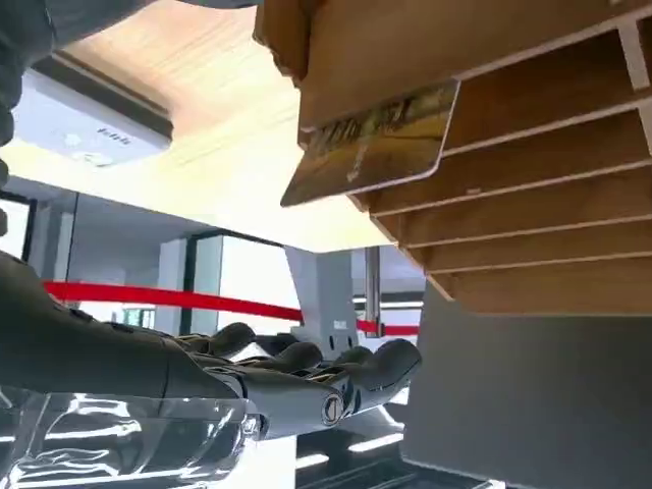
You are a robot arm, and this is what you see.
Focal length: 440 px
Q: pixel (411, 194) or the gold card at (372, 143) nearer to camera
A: The gold card at (372, 143)
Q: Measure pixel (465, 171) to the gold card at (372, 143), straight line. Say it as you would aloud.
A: Fifty-eight millimetres
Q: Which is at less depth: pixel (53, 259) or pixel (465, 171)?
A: Pixel (465, 171)
